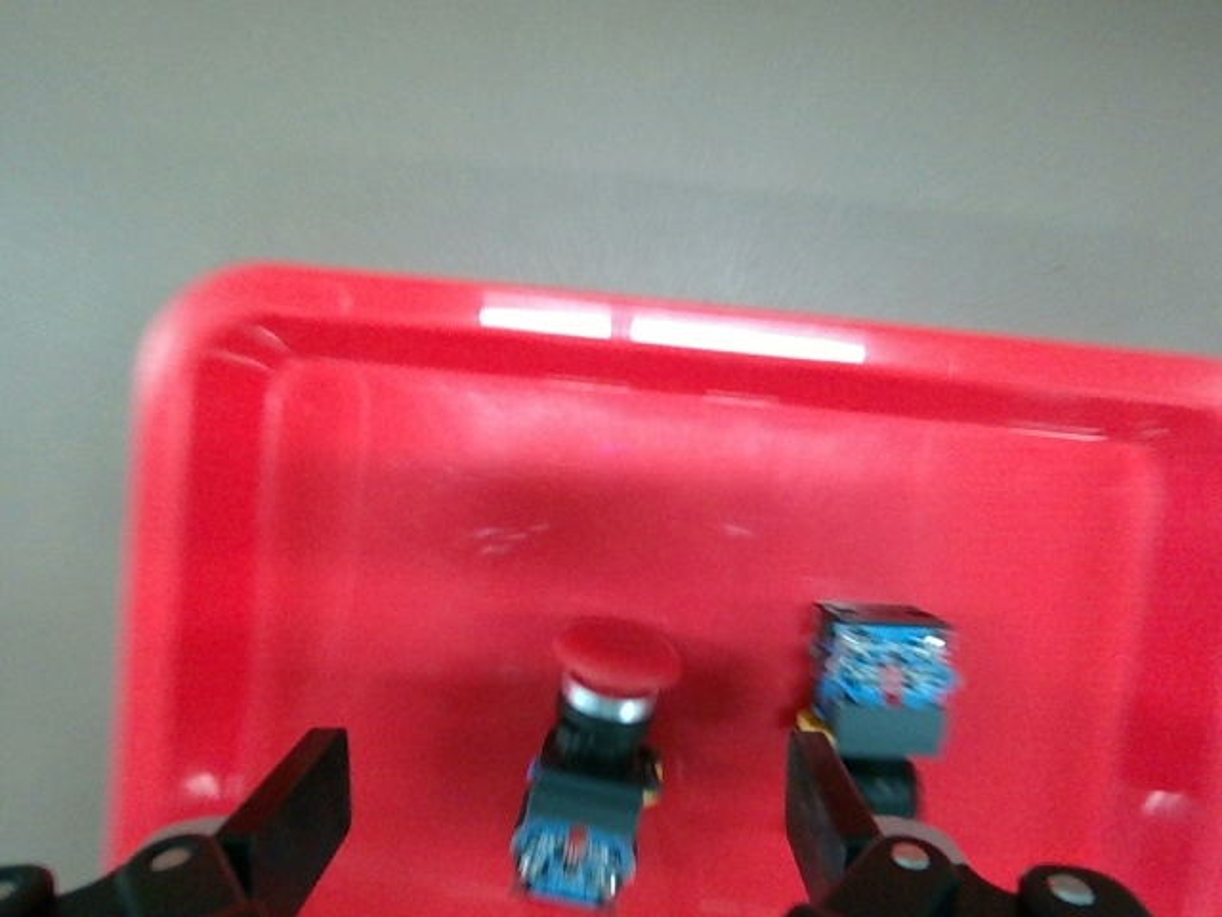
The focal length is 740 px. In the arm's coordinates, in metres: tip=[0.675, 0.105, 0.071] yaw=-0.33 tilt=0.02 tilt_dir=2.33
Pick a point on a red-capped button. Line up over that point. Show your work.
Red-capped button: pixel (592, 767)
Going straight down, the gripper lands at: (584, 664)
Gap right in the image: about 0.002 m
Gap up in the image: about -0.028 m
Image right, in the arm's axes = (cos(yaw), sin(yaw)) = (cos(-0.33), sin(-0.33)) = (0.946, -0.324)
Image up, in the arm's axes = (-sin(yaw), cos(yaw)) = (0.324, 0.946)
Move = gap right * image right + gap up * image up = 0.002 * (0.946, -0.324) + (-0.028) * (0.324, 0.946) = (-0.007, -0.027) m
Target = tip + move = (0.675, 0.105) + (-0.007, -0.027) = (0.668, 0.078) m
Distance to move = sqrt((-0.007)^2 + (-0.027)^2) = 0.028 m
Lined up before the move (within 0.02 m)? 0.028 >= 0.02, so no
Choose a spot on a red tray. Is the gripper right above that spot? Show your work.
Red tray: pixel (384, 537)
Going straight down, the gripper lands at: (584, 664)
Gap right in the image: about -0.064 m
Gap up in the image: about 0.035 m
Image right, in the arm's axes = (cos(yaw), sin(yaw)) = (cos(-0.33), sin(-0.33)) = (0.946, -0.324)
Image up, in the arm's axes = (-sin(yaw), cos(yaw)) = (0.324, 0.946)
Move = gap right * image right + gap up * image up = -0.064 * (0.946, -0.324) + 0.035 * (0.324, 0.946) = (-0.049, 0.054) m
Target = tip + move = (0.675, 0.105) + (-0.049, 0.054) = (0.626, 0.159) m
Distance to move = sqrt((-0.049)^2 + 0.054^2) = 0.073 m
Lined up (within 0.02 m)? 0.073 >= 0.02, so no
